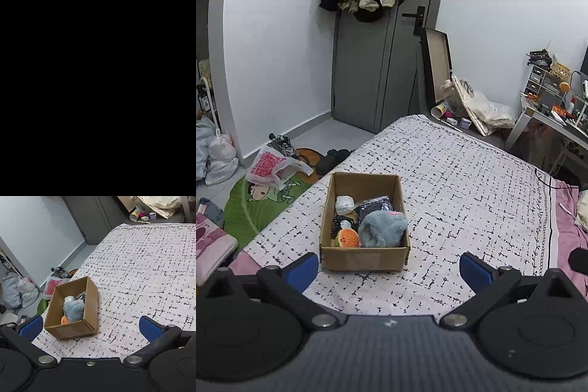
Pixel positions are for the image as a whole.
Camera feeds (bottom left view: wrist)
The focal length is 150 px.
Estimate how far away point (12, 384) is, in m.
0.037
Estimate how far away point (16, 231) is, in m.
1.333
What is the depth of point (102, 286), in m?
0.622
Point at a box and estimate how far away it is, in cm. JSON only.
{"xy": [73, 329], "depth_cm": 43.7}
